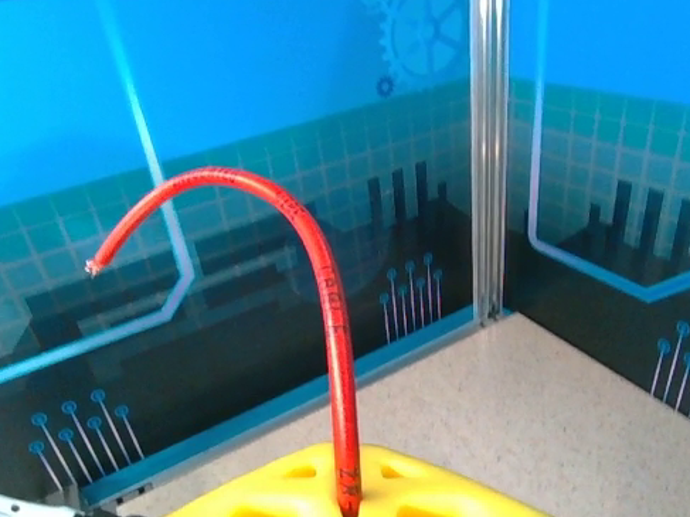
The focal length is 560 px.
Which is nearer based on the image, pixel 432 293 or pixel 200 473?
pixel 200 473

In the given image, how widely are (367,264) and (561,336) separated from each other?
34.1 centimetres

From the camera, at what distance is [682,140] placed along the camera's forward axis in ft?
2.064

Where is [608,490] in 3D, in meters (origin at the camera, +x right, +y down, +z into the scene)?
(0.314, 0.277, 0.650)

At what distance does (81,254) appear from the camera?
25.32 inches

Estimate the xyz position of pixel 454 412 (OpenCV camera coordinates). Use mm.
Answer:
(156, 221, 789)

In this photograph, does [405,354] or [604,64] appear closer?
[604,64]

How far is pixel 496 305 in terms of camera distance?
3.321 feet

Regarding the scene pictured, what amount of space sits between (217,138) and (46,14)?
21.2cm

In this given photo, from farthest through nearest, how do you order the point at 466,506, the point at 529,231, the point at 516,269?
the point at 516,269, the point at 529,231, the point at 466,506

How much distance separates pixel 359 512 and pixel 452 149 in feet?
2.749

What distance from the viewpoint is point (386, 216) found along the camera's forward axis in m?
0.848

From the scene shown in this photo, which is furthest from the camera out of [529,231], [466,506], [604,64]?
[529,231]

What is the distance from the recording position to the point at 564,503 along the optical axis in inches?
25.37

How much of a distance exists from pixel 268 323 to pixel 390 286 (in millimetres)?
215

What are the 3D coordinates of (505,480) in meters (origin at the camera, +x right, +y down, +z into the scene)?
(0.199, 0.276, 0.681)

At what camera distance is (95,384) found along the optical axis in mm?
715

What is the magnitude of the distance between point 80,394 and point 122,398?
0.183 feet

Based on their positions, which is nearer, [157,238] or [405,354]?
[157,238]

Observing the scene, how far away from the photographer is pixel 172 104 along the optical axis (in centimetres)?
63.3

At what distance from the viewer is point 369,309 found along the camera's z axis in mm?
904

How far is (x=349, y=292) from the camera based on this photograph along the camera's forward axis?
34.24 inches

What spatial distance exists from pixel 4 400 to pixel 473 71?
0.769 m
